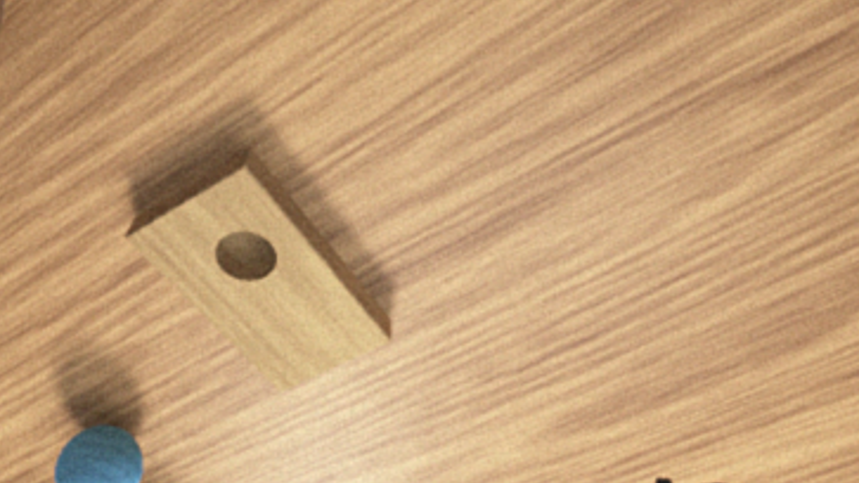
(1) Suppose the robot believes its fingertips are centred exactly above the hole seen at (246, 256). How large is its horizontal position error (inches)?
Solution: 1.3
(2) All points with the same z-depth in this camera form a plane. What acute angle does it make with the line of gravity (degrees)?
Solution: 55
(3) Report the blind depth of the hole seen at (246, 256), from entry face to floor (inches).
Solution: 0.3
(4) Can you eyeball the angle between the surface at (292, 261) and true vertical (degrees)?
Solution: 90
